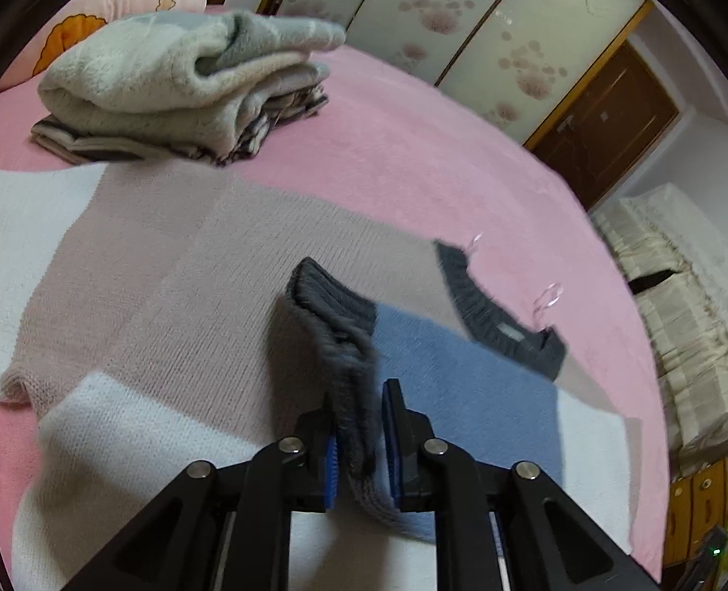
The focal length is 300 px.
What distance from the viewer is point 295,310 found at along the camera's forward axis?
12.3cm

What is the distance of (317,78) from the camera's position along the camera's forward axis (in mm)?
219

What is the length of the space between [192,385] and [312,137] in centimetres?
25.6

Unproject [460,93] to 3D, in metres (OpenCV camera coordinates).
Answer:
(0.607, -1.289, 1.527)

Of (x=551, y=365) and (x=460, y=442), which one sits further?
(x=551, y=365)

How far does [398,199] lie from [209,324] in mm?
194

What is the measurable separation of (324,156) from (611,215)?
1.913 metres

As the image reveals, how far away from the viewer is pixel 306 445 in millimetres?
72

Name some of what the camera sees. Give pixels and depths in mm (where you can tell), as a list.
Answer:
- pink bed [410,153]: 339 mm
- pillow [69,36]
- colour-block knit sweater [191,275]: 117 mm

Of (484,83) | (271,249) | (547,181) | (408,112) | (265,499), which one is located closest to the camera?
(265,499)

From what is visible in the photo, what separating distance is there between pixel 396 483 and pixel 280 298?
93mm

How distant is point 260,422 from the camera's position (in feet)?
0.318

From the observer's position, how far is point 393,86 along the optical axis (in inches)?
25.58

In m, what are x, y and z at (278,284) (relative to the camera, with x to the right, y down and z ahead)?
(-0.039, -0.006, 0.135)

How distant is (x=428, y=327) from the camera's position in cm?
15.4

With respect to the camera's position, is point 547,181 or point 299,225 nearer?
point 299,225

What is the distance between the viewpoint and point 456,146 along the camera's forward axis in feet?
1.579

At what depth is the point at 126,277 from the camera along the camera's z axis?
0.102m
